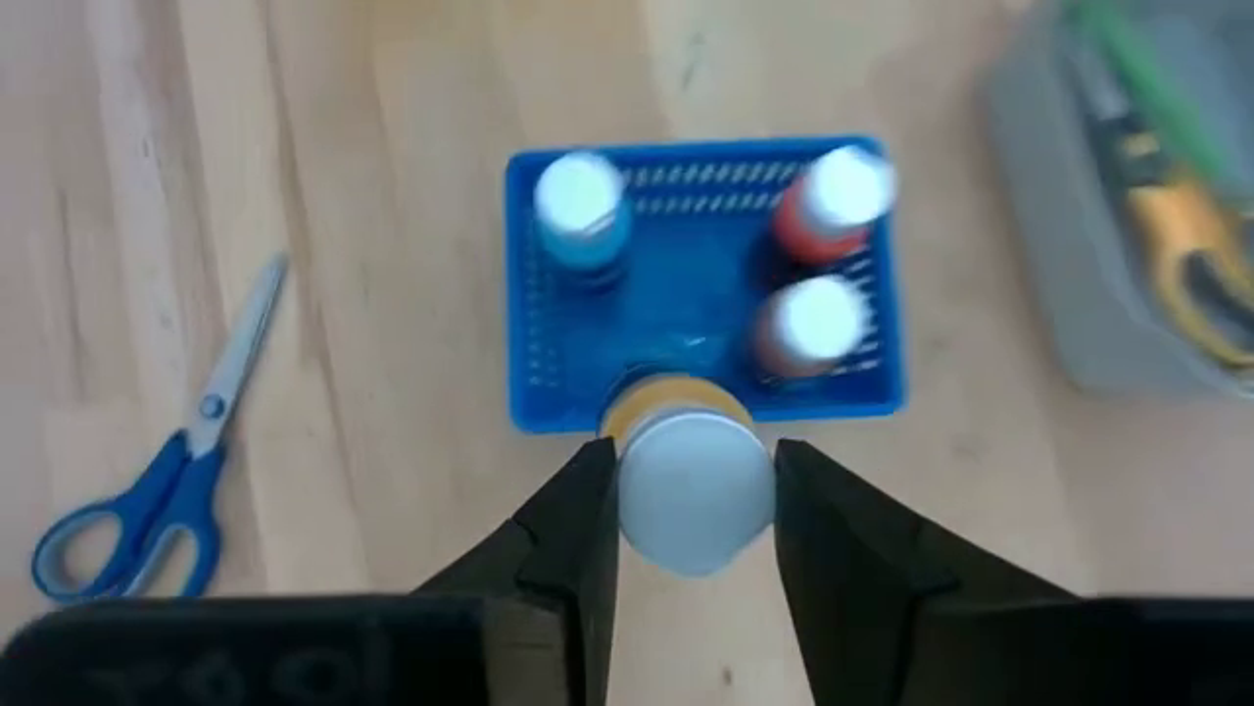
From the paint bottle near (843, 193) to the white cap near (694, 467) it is 14.2cm.
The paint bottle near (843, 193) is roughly 3.1cm across.
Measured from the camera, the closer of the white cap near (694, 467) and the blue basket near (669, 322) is the white cap.
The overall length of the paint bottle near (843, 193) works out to 4.6cm.
